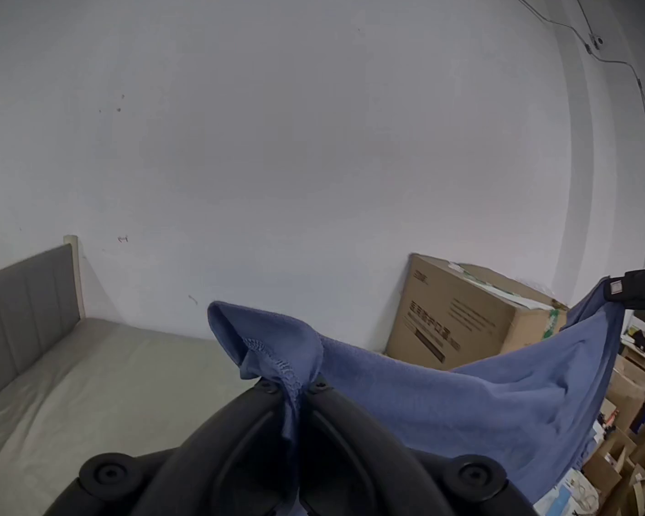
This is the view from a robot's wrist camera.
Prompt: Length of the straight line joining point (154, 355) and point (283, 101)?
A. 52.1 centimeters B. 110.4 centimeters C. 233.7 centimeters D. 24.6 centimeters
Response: B.

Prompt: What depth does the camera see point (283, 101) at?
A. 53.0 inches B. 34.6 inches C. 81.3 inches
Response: B.

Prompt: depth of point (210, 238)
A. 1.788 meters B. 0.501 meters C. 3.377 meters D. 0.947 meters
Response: D.

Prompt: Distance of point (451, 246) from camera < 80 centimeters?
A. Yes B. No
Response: B.

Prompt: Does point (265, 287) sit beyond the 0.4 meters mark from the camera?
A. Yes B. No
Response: A.

